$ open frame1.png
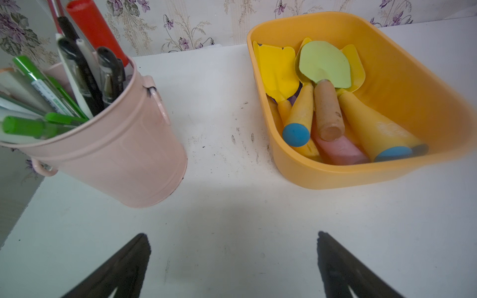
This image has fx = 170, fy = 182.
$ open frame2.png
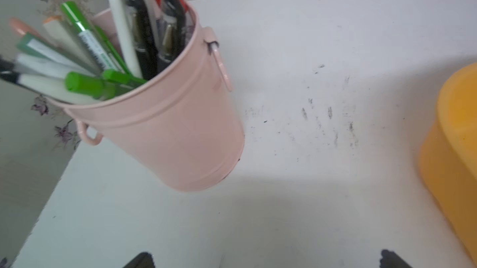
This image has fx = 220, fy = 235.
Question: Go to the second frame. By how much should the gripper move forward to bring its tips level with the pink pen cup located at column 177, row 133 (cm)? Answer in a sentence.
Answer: Measured along the approach axis, the fingertips are short of the pink pen cup located at column 177, row 133 by 6.7cm.

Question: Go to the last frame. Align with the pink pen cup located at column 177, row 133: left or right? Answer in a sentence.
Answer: To center on the pink pen cup located at column 177, row 133, the arm must translate left.

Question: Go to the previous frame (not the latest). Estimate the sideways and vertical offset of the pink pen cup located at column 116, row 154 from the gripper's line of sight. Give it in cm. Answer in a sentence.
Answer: Centering the claw on the pink pen cup located at column 116, row 154 means moving it 8.8cm to the left and 2.7cm up.

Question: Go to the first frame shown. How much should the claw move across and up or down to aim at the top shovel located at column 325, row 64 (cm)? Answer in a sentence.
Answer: Lining up the fingers on the top shovel located at column 325, row 64 means moving them 12.5cm to the right and 7.9cm up.

